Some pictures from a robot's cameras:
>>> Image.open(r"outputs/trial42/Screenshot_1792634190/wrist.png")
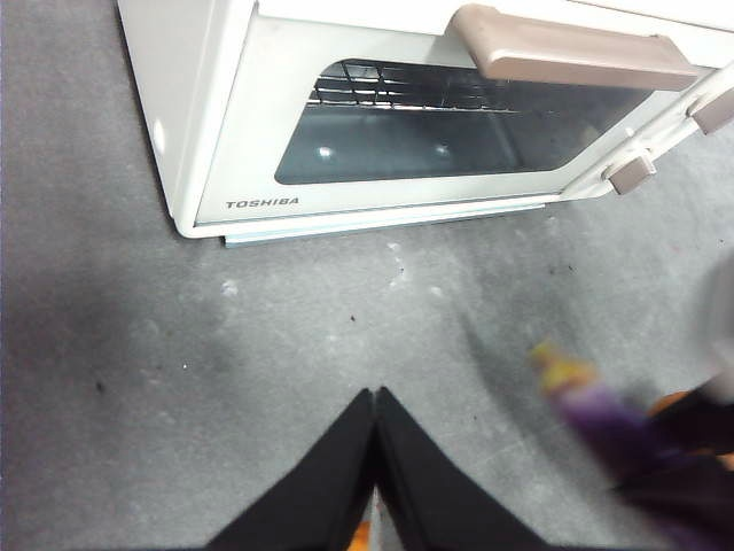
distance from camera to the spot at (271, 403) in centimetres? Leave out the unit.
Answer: 29.5
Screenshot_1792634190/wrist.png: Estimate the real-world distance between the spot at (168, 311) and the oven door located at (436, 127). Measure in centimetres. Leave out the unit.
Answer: 25.5
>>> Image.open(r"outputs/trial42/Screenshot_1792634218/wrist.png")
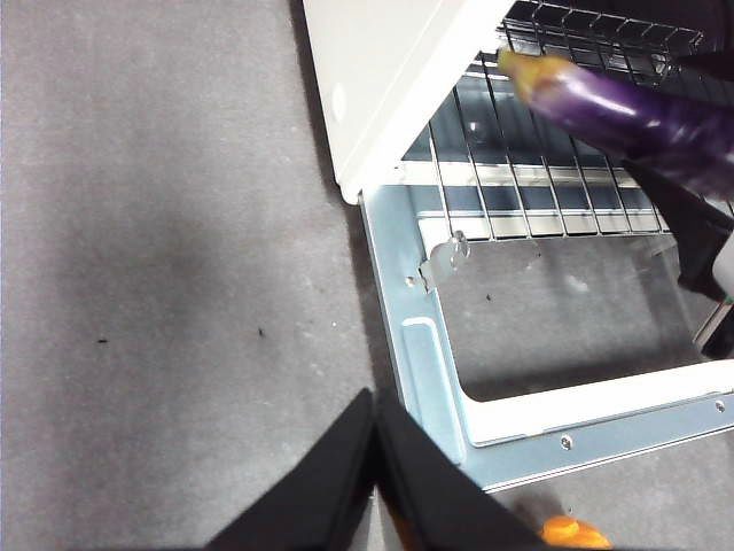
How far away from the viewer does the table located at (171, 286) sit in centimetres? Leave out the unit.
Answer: 27.2
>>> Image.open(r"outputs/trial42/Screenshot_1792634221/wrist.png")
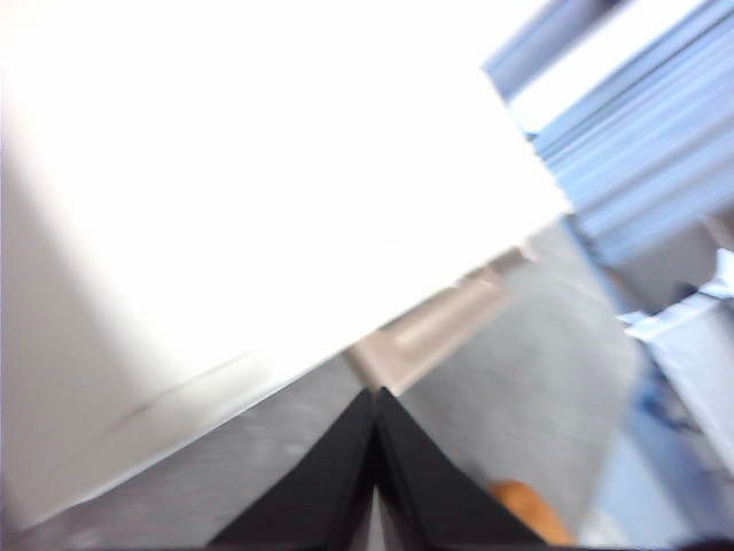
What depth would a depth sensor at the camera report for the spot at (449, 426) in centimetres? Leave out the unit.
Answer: 51.3
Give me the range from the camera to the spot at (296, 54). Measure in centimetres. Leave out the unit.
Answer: 23.6
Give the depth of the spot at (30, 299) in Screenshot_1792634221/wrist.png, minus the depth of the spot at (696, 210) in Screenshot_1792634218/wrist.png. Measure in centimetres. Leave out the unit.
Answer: -10.4
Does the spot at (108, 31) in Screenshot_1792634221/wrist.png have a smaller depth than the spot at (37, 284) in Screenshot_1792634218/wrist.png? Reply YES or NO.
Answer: YES
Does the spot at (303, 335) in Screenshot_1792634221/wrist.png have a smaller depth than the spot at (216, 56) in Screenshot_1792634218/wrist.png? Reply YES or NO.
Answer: YES
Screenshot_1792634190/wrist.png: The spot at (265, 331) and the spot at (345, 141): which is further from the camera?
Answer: spot at (345, 141)
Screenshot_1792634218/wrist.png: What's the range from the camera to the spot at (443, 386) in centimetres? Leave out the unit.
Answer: 25.9
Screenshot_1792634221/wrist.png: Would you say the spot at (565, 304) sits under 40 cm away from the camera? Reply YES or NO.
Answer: NO
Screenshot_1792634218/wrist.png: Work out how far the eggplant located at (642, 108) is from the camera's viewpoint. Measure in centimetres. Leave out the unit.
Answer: 26.1
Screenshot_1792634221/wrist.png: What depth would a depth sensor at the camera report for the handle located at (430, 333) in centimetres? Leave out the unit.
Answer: 23.4
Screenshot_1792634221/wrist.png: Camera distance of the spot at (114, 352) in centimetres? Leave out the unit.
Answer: 14.9
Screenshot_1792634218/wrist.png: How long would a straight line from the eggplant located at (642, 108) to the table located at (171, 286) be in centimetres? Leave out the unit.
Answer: 25.6
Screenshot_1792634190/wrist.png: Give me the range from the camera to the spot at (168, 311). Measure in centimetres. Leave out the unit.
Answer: 29.4
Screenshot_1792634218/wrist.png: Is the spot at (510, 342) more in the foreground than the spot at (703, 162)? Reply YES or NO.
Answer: NO
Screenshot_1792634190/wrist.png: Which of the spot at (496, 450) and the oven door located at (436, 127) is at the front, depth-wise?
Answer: spot at (496, 450)
